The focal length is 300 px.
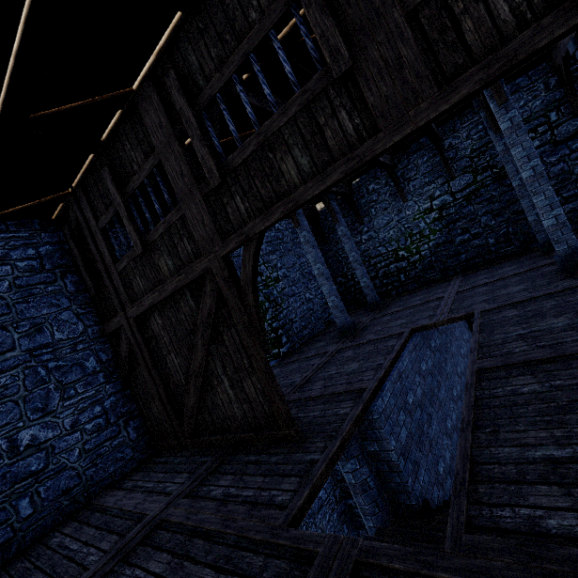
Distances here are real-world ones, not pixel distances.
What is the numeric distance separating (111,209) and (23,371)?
3553 mm

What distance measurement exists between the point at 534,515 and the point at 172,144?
18.2 ft

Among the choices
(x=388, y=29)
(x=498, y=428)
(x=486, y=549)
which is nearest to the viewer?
(x=486, y=549)

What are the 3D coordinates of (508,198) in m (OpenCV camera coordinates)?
(8.42, -3.45, 11.49)

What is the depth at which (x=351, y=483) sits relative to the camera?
4.83 metres

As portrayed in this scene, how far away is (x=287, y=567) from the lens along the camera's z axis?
255cm

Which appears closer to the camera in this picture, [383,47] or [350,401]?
[383,47]

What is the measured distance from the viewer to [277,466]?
4.16 meters

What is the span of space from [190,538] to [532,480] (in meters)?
3.52

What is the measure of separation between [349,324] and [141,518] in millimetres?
7469

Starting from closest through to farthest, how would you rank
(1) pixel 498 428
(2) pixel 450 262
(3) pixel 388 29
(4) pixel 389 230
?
(3) pixel 388 29
(1) pixel 498 428
(2) pixel 450 262
(4) pixel 389 230

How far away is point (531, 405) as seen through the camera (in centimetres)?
319

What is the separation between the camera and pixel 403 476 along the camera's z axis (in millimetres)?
4857

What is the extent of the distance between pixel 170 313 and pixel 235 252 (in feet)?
20.3

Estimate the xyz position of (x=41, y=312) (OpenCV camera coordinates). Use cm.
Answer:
(-518, 49, 632)

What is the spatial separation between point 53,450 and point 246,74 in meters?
7.80

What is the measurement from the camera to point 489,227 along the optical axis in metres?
12.2

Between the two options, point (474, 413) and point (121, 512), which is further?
point (121, 512)

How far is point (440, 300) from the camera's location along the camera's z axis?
9.67 m

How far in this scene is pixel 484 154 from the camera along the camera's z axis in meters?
11.9

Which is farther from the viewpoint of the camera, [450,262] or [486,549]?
[450,262]

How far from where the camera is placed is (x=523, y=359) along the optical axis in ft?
13.3

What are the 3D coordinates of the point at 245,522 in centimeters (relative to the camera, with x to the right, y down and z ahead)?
(-47, 254, 328)
